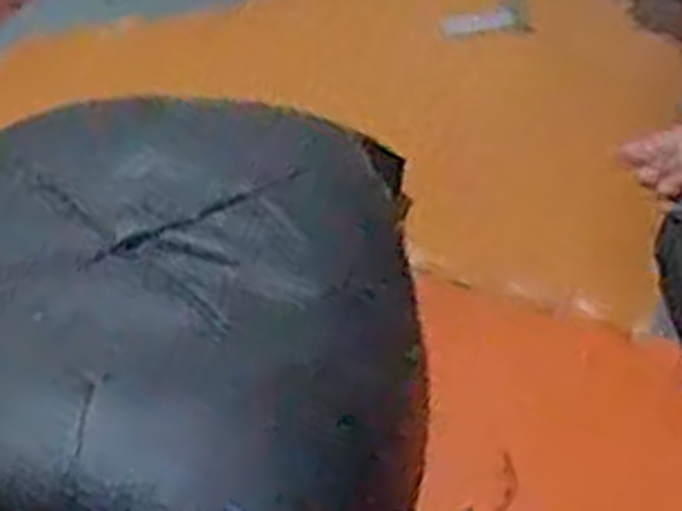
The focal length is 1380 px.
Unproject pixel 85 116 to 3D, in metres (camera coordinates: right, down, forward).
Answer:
(-0.190, -0.103, 1.016)

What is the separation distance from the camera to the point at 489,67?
4.330 ft

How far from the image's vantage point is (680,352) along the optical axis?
1051 millimetres

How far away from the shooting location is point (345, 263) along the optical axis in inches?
36.97

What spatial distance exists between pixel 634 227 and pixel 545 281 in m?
0.102

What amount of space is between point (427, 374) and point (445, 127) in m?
0.303

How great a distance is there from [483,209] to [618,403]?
219mm

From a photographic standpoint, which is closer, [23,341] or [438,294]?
[23,341]

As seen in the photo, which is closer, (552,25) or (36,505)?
(36,505)

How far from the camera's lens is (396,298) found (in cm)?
97.0

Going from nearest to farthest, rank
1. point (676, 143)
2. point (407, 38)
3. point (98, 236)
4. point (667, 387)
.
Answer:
point (98, 236) < point (667, 387) < point (676, 143) < point (407, 38)

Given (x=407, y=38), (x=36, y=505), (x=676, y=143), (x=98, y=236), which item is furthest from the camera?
(x=407, y=38)

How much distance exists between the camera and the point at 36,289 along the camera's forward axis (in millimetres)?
896

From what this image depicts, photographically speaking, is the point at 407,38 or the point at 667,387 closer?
the point at 667,387

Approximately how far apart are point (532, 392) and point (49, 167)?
387 mm

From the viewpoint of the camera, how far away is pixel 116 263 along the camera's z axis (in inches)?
35.50

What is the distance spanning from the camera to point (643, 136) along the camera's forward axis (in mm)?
1228

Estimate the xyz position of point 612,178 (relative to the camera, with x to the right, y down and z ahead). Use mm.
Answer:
(230, -65, 1201)

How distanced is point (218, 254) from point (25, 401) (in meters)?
0.162

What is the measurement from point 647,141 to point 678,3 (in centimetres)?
29.9

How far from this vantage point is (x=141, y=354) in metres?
0.843

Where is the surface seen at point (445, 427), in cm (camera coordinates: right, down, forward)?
(7.4, 12.2, 98.2)

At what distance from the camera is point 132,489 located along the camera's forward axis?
78.9 centimetres
